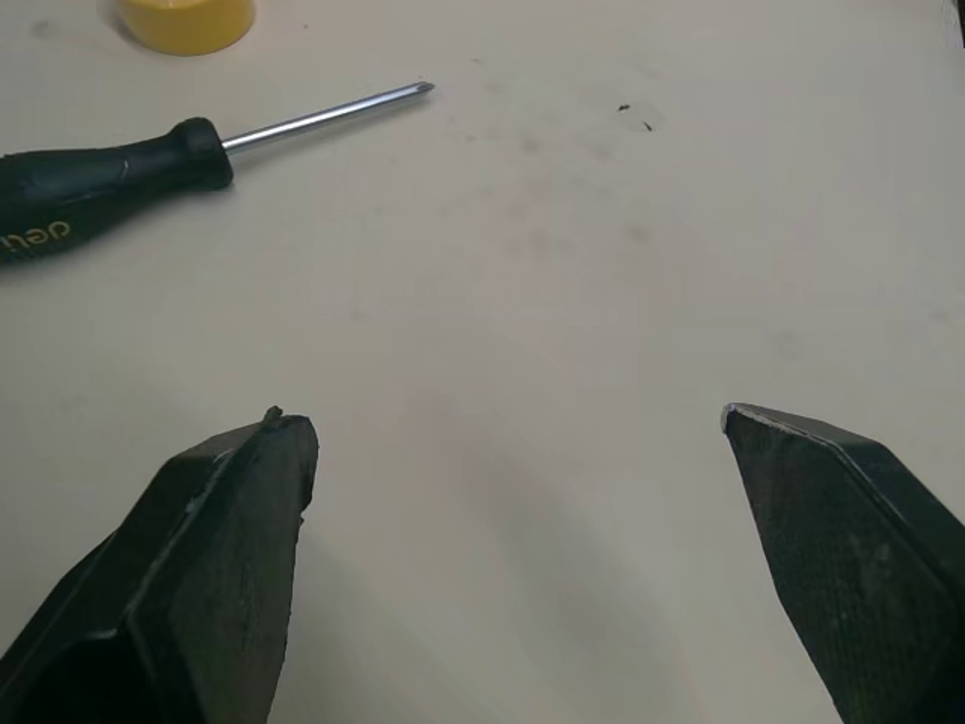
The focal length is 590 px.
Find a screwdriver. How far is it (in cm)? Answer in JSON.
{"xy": [62, 196], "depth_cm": 14.9}
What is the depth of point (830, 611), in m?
0.071
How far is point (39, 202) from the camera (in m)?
0.147
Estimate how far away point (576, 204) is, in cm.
17.4
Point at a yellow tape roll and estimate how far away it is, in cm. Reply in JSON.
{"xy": [169, 26], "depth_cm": 18.1}
